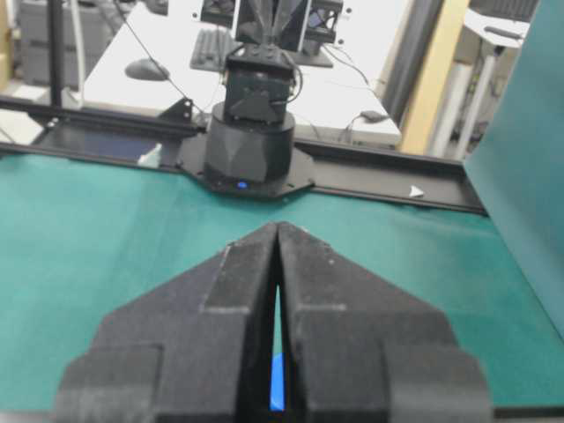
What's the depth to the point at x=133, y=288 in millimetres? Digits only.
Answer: 526
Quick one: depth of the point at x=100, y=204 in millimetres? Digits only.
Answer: 650
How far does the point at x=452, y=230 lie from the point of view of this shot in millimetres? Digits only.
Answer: 740
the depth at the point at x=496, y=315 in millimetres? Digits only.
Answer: 590
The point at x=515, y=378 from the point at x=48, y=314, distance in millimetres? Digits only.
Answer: 409
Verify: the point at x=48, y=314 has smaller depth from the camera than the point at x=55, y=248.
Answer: yes
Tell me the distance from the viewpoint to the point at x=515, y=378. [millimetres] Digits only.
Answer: 508
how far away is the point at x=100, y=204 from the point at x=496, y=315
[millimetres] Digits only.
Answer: 447
